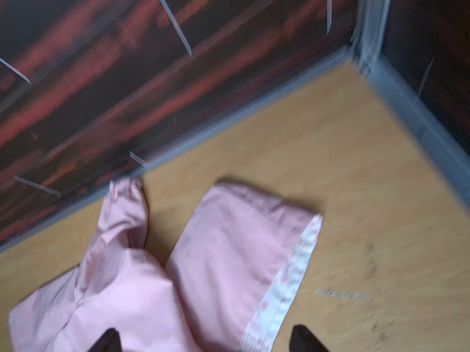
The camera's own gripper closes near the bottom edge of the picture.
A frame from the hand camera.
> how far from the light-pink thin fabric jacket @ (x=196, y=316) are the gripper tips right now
Around 31.4 centimeters
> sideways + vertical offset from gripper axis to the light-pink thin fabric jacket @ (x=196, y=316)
Left by 0.4 centimeters, then down by 23.8 centimeters
